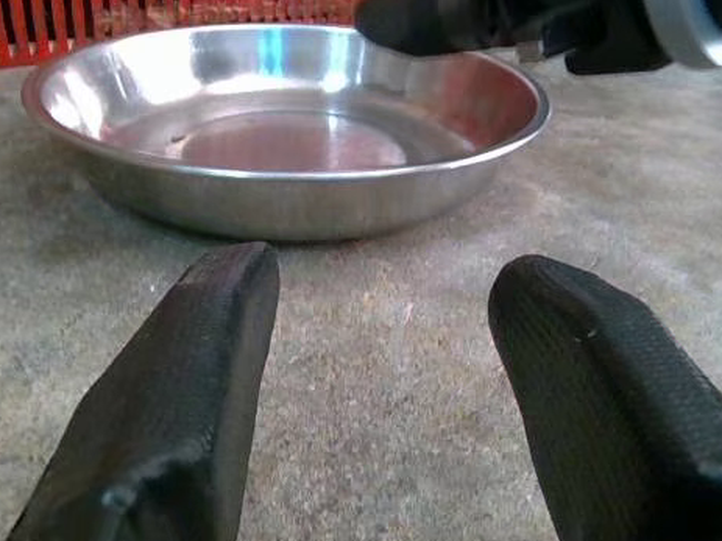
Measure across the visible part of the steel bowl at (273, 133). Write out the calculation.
Actual span ≈ 12.9 cm
Opposite edges: (52, 133), (537, 133)
Span in the image = 537 − 52 = 485 px
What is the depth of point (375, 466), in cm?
11.2
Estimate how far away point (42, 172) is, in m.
0.21
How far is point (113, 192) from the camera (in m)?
0.17
